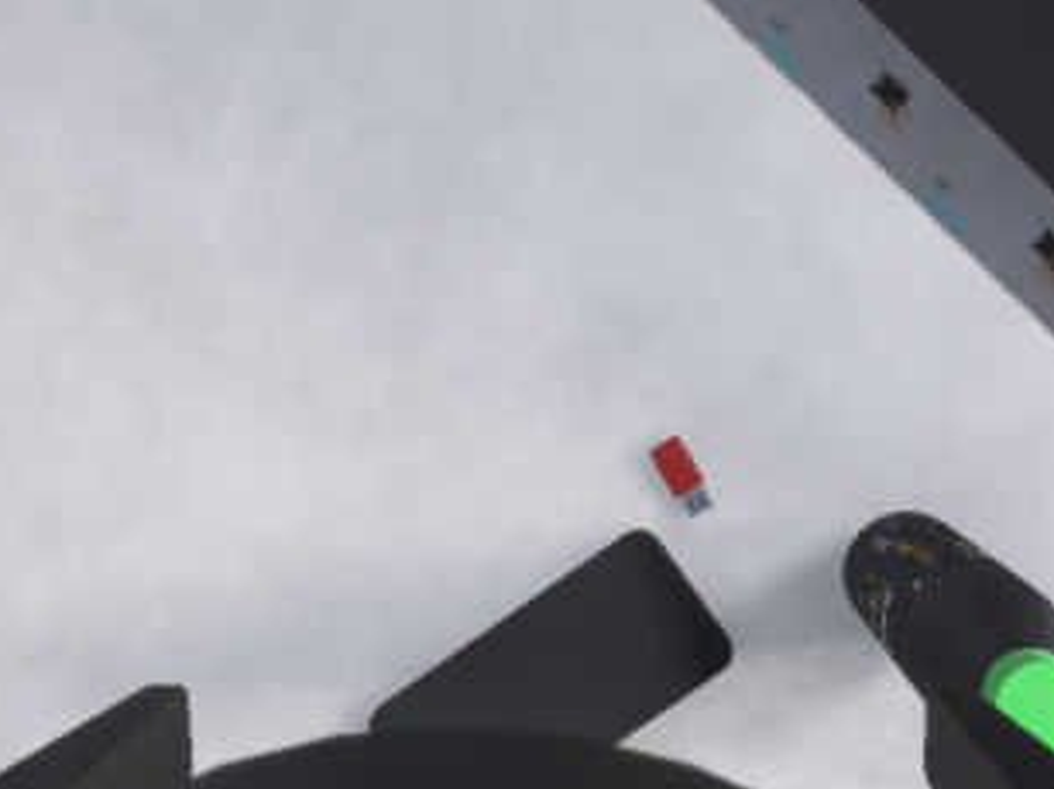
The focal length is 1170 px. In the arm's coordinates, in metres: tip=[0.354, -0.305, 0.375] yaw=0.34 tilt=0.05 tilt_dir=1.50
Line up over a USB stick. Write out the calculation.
USB stick: at (681, 475)
Spot straight below the gripper: (590, 414)
Offset right in the picture ≈ 0.042 m
Offset up in the picture ≈ -0.026 m
Picture right, in the arm's axes = (cos(yaw), sin(yaw)) = (cos(0.34), sin(0.34)) = (0.943, 0.333)
Picture up, in the arm's axes = (-sin(yaw), cos(yaw)) = (-0.333, 0.943)
Move = offset right × picture right + offset up × picture up = 0.042 × (0.943, 0.333) + (-0.026) × (-0.333, 0.943) = (0.048, -0.011) m
New position = tip + move = (0.354, -0.305) + (0.048, -0.011) = (0.402, -0.316) m
Length of the move = √(0.048² + (-0.011)²) = 0.049 m
Lined up already (within 0.02 m)? 0.049 ≥ 0.02, so no
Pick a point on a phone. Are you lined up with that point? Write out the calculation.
Phone: at (578, 653)
Spot straight below the gripper: (590, 414)
Offset right in the picture ≈ -0.005 m
Offset up in the picture ≈ -0.108 m
Picture right, in the arm's axes = (cos(yaw), sin(yaw)) = (cos(0.34), sin(0.34)) = (0.943, 0.333)
Picture up, in the arm's axes = (-sin(yaw), cos(yaw)) = (-0.333, 0.943)
Move = offset right × picture right + offset up × picture up = -0.005 × (0.943, 0.333) + (-0.108) × (-0.333, 0.943) = (0.031, -0.104) m
New position = tip + move = (0.354, -0.305) + (0.031, -0.104) = (0.385, -0.409) m
Length of the move = √(0.031² + (-0.104)²) = 0.109 m
Lined up (within 0.02 m)? 0.109 ≥ 0.02, so no
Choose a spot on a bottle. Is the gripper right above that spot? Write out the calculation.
Bottle: at (966, 622)
Spot straight below the gripper: (590, 414)
Offset right in the picture ≈ 0.131 m
Offset up in the picture ≈ -0.057 m
Picture right, in the arm's axes = (cos(yaw), sin(yaw)) = (cos(0.34), sin(0.34)) = (0.943, 0.333)
Picture up, in the arm's axes = (-sin(yaw), cos(yaw)) = (-0.333, 0.943)
Move = offset right × picture right + offset up × picture up = 0.131 × (0.943, 0.333) + (-0.057) × (-0.333, 0.943) = (0.143, -0.010) m
New position = tip + move = (0.354, -0.305) + (0.143, -0.010) = (0.497, -0.315) m
Length of the move = √(0.143² + (-0.010)²) = 0.143 m
Lined up (within 0.02 m)? 0.143 ≥ 0.02, so no
